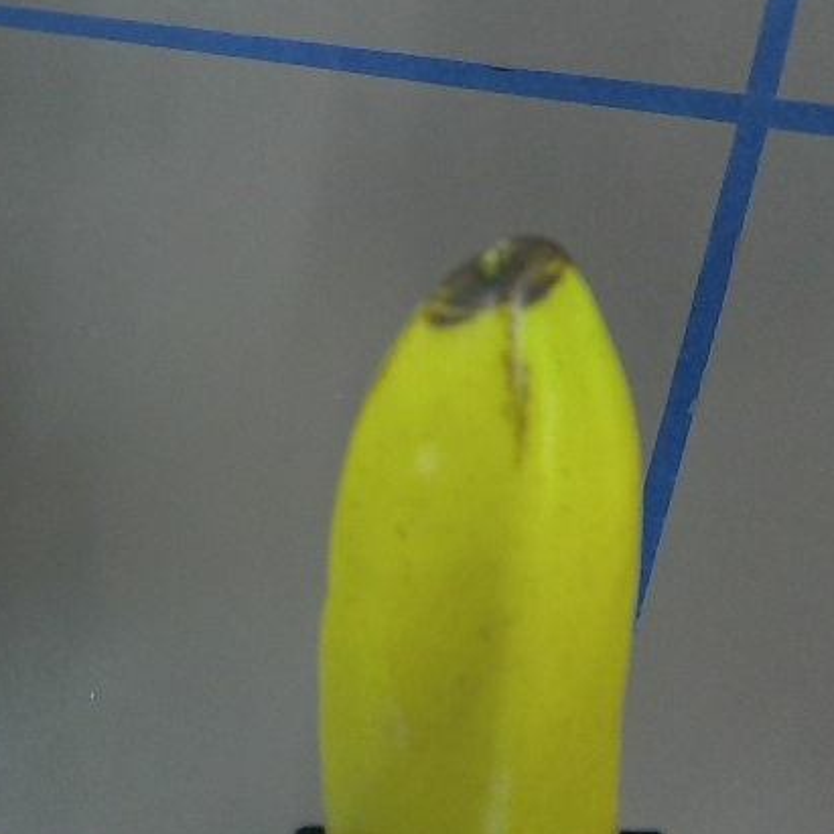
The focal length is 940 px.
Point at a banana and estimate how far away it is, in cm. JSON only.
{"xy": [485, 538], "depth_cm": 11.3}
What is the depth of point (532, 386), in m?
0.11
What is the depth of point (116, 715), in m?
0.42
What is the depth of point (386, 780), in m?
0.12
